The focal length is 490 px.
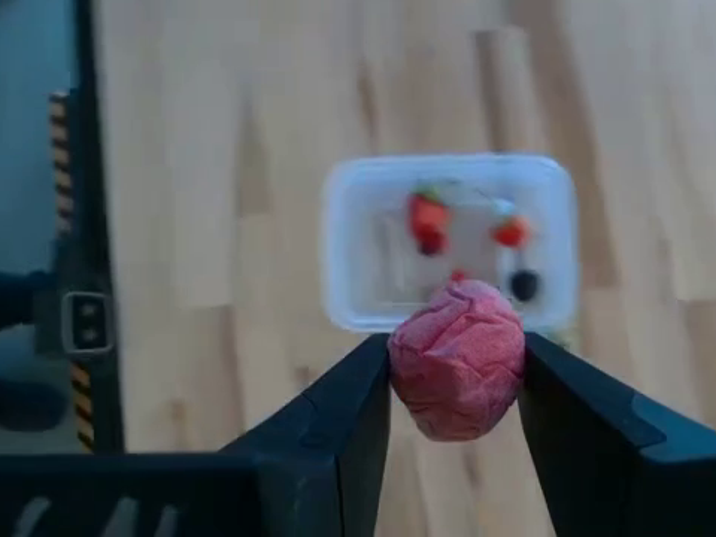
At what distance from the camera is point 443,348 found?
0.307 feet

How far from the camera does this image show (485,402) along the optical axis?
3.62 inches

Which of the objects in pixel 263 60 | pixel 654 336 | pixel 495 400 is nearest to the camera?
pixel 495 400

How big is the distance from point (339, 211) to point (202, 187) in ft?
0.389

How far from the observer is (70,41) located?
1.511 feet

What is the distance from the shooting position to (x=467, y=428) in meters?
0.096

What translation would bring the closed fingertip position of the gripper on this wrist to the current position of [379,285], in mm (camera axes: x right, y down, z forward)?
(-4, -5, 292)

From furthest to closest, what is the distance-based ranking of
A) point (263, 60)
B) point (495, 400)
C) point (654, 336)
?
point (263, 60) → point (654, 336) → point (495, 400)

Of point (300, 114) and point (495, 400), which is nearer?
point (495, 400)

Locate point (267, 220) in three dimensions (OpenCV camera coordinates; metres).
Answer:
(-0.074, -0.040, 0.415)

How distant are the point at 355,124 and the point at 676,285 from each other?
30.2cm

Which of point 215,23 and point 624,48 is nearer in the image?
point 624,48

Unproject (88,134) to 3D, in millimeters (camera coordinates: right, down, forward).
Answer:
(-231, -115, 444)

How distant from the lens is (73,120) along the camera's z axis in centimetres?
44.6

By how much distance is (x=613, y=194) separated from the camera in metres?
0.388

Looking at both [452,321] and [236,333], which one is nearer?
[452,321]

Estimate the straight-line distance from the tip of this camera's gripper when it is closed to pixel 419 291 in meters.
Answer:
0.289

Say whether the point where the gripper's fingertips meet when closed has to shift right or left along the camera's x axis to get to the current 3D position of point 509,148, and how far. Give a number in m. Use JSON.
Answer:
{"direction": "right", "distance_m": 0.107}

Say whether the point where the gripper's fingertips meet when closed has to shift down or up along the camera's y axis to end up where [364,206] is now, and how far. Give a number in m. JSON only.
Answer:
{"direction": "up", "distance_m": 0.071}

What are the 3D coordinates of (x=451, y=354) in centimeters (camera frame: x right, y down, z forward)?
(1.8, 1.7, 9.2)

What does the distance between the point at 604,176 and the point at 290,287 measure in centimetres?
28.0

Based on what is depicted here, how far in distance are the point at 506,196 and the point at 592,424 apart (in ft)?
1.142

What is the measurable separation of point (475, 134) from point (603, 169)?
0.113 m

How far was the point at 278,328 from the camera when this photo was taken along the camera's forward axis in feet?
1.325

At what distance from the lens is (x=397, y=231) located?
40.2 centimetres

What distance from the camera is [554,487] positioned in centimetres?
8.0

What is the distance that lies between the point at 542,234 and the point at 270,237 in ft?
0.739
